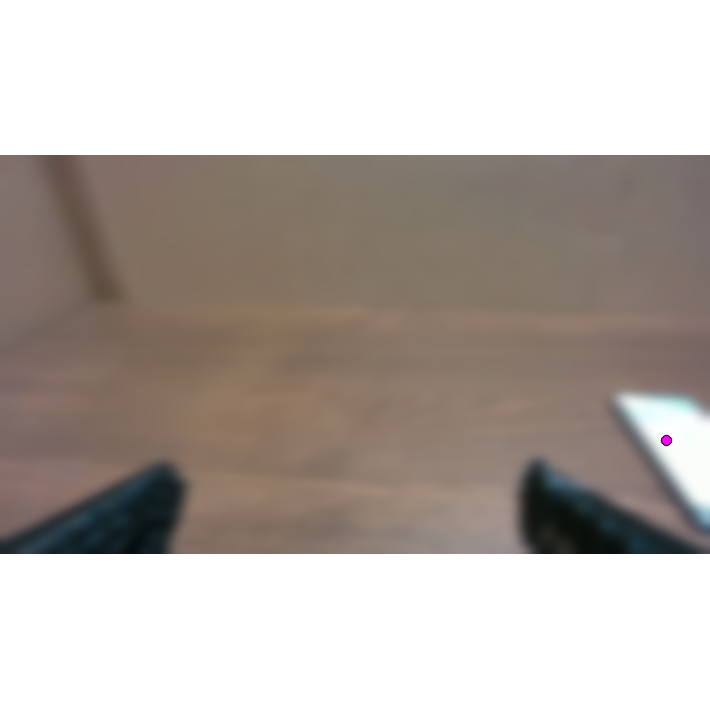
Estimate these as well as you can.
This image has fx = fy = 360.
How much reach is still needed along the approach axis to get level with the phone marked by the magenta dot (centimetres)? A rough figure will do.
I'd say 19 centimetres.
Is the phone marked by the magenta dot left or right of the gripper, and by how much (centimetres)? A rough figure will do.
Looks like 28 centimetres to the right.
